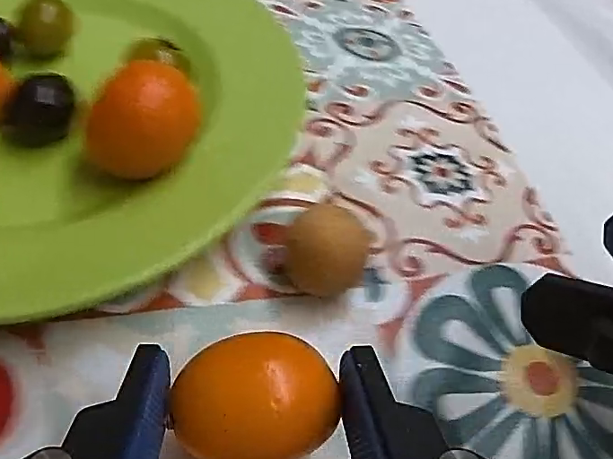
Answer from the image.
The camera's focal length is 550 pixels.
Q: Is the brown round fruit at (328,252) too wide to grasp if the fingers open to 0.06 m? (Y/N)
A: N
Q: If someone slid the brown round fruit at (328,252) over to the orange fruit at (253,400), would it travel up or down in the frame?
A: down
